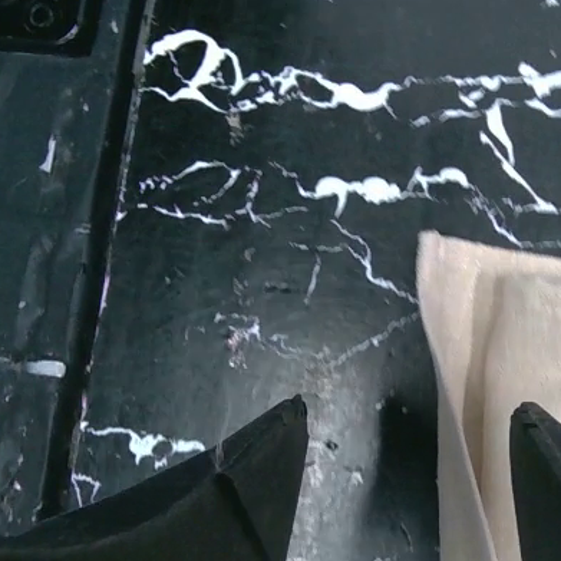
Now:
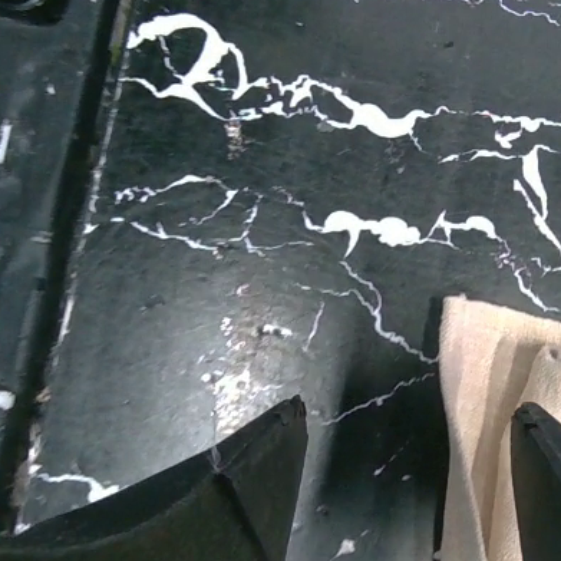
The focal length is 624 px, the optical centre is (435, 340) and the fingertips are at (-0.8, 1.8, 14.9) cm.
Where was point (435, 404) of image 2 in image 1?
[422, 340]
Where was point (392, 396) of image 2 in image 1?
[386, 336]
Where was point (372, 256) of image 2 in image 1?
[359, 213]
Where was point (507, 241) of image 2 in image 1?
[479, 188]
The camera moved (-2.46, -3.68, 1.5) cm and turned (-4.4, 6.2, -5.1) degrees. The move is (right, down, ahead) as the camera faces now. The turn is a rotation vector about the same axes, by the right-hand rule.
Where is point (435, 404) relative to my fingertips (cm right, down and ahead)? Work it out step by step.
Match in image 1: (422, 340)
Lens distortion: small
Without the rotation = (422, 340) rotated by (4.4, -6.2, 5.1) degrees = (356, 288)
Parallax in y = 288 − 404 = -116 px
Pixels from centre = 288 − 340 = -52 px
Depth = (focal length × move down − pixels from centre × move ahead) ÷ parallax = (624 × (-3.68) − (-52) × 1.5) ÷ (-116) = (-2296.32 − (-78)) ÷ (-116) = -2218.32 ÷ (-116) = 19.1 cm
Right of the camera = (x − centre x) × depth ÷ focal length = (435 − 435) × 19.1 ÷ 624 = 0.0 cm
Down from the camera = (y − centre y) × depth ÷ focal length = (404 − 340) × 19.1 ÷ 624 = 2.0 cm
From the fingertips = (right, down, depth) − fingertips = (0.0, 2.0, 19.1) − (-0.8, 1.8, 14.9) = (0.8, 0.2, 4.2) cm
Between the fingers? no
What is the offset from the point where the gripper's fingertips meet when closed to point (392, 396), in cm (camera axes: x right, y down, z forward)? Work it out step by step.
Match in image 1: (386, 336)
Lens distortion: small
Without the rotation = (386, 336) rotated by (4.4, -6.2, 5.1) degrees = (320, 280)
Parallax in y = 280 − 396 = -116 px
Pixels from centre = 280 − 340 = -60 px
Depth = (focal length × move down − pixels from centre × move ahead) ÷ parallax = (624 × (-3.68) − (-60) × 1.5) ÷ (-116) = (-2296.32 − (-90)) ÷ (-116) = -2206.32 ÷ (-116) = 19.0 cm
Right of the camera = (x − centre x) × depth ÷ focal length = (392 − 435) × 19.0 ÷ 624 = -1.3 cm
Down from the camera = (y − centre y) × depth ÷ focal length = (396 − 340) × 19.0 ÷ 624 = 1.7 cm
From the fingertips = (right, down, depth) − fingertips = (-1.3, 1.7, 19.0) − (-0.8, 1.8, 14.9) = (-0.5, -0.1, 4.1) cm
Between the fingers? no
